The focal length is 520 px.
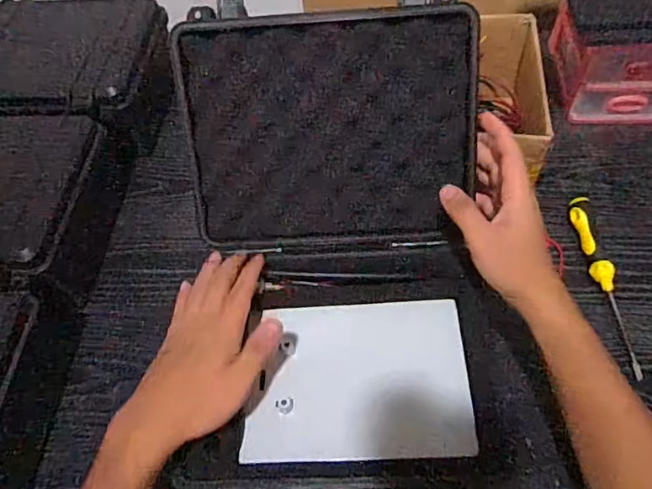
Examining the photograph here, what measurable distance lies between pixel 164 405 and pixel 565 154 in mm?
581

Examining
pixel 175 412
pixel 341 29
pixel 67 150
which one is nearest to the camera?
pixel 175 412

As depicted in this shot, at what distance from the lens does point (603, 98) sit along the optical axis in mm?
681

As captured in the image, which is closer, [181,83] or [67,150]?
[181,83]

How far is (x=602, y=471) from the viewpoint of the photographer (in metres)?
0.409

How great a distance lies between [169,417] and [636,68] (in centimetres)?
67.1

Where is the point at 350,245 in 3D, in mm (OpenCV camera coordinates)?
(25, 1, 532)

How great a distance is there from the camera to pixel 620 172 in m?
0.661

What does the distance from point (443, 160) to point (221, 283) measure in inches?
9.56

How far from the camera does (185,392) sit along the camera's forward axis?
41.2 centimetres

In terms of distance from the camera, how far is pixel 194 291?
0.481 metres

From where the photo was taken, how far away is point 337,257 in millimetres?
529

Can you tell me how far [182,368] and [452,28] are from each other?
1.234ft

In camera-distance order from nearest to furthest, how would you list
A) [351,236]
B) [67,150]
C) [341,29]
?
1. [341,29]
2. [351,236]
3. [67,150]

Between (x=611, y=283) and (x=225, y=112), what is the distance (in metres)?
0.448

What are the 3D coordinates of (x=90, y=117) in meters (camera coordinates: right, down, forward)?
(-0.288, -0.156, 0.641)

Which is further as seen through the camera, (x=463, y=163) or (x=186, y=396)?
(x=463, y=163)

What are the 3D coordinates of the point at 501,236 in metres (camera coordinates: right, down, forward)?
(0.145, -0.007, 0.427)

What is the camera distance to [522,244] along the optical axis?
1.395ft

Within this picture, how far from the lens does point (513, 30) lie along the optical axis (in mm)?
656

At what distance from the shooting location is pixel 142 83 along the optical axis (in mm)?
692

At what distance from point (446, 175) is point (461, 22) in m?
0.140
